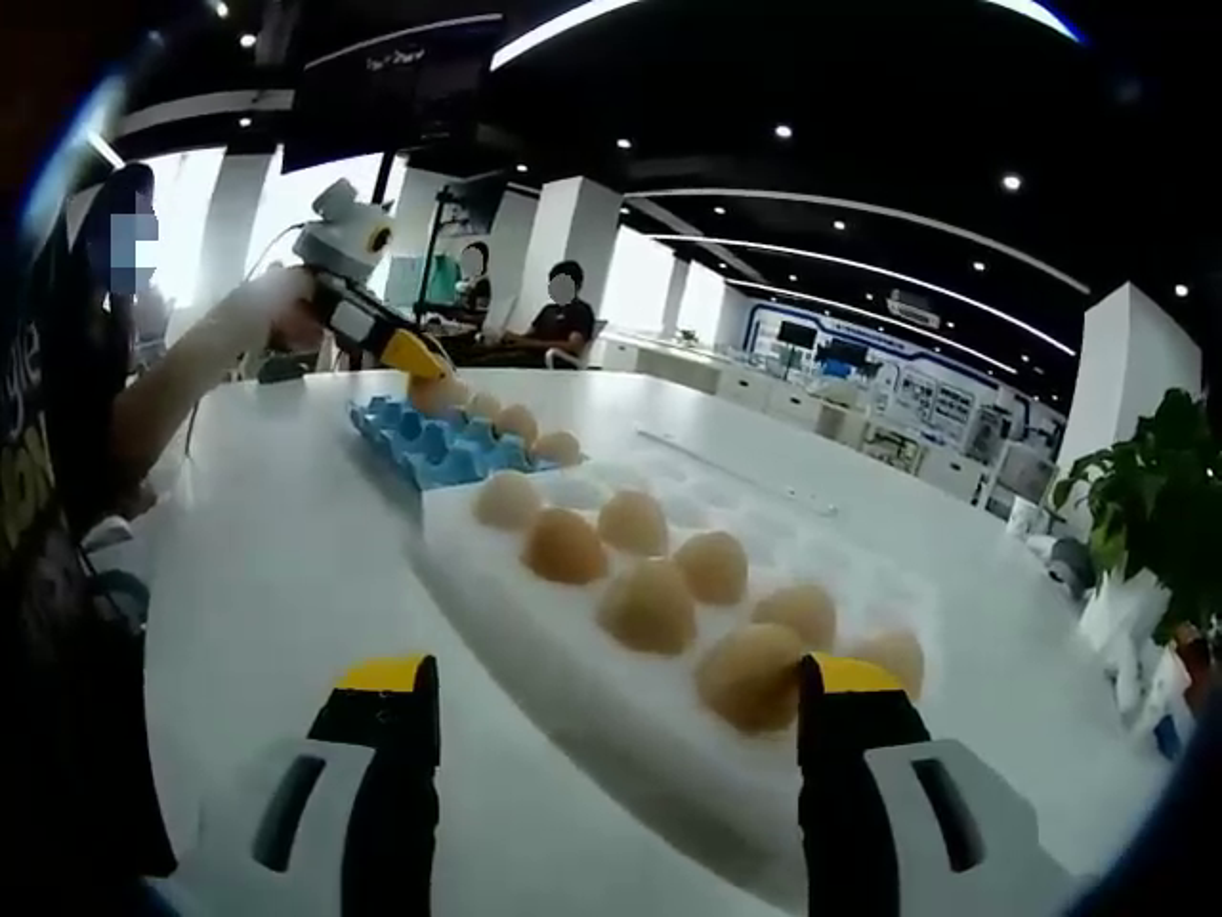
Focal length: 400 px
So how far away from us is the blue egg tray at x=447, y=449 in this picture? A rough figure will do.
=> Estimated at 12 inches.
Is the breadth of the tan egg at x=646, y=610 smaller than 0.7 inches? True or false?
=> False
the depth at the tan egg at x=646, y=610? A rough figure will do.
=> Its depth is about 6 inches.
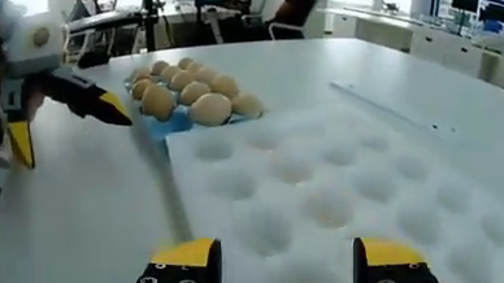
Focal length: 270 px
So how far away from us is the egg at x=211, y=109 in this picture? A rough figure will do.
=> Estimated at 12 inches.
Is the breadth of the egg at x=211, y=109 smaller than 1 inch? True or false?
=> False
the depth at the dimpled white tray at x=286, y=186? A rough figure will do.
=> Its depth is about 8 inches.
